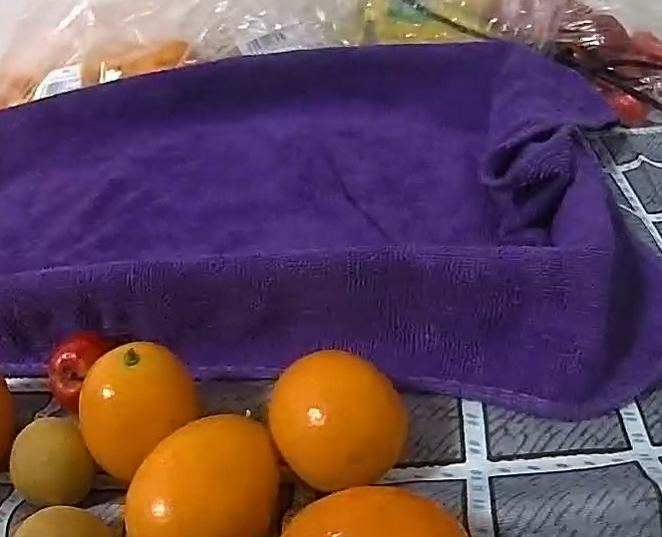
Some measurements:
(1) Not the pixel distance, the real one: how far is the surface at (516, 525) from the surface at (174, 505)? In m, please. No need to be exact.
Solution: 0.07
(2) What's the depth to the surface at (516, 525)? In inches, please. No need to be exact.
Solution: 5
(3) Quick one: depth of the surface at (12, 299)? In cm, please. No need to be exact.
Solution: 18
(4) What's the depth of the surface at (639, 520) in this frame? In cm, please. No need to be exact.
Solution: 11
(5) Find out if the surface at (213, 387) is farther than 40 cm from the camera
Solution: No
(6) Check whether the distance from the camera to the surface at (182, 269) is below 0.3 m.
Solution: Yes
